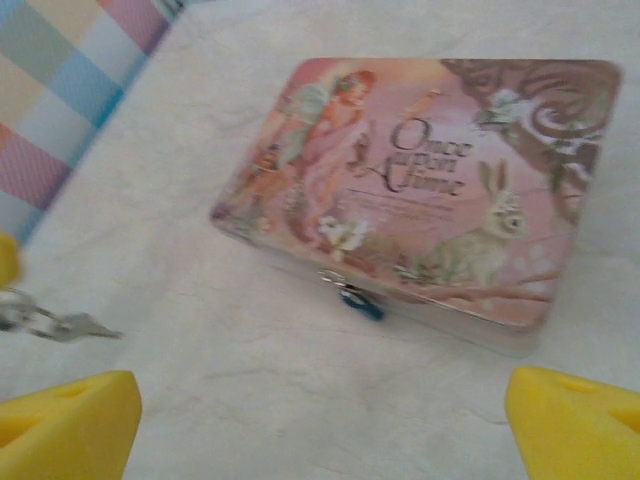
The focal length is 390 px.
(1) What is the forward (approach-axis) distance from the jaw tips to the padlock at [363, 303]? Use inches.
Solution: Approx. 6.5 inches
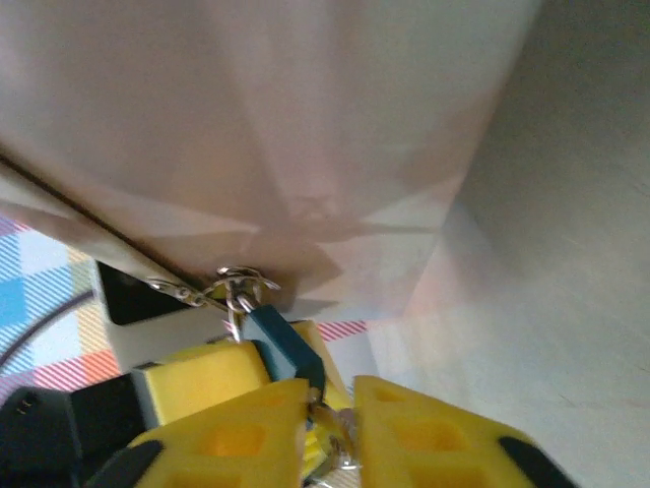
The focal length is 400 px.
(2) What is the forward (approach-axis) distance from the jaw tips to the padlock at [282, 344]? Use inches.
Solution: Approx. 0.3 inches
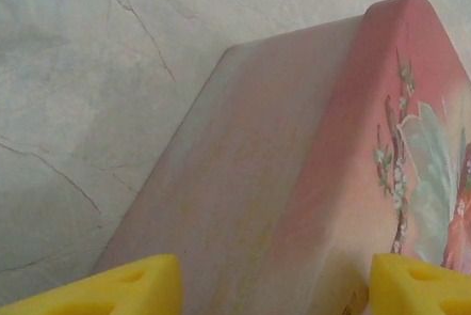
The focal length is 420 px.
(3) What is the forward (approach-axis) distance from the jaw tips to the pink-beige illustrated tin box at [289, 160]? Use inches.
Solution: Approx. 1.1 inches
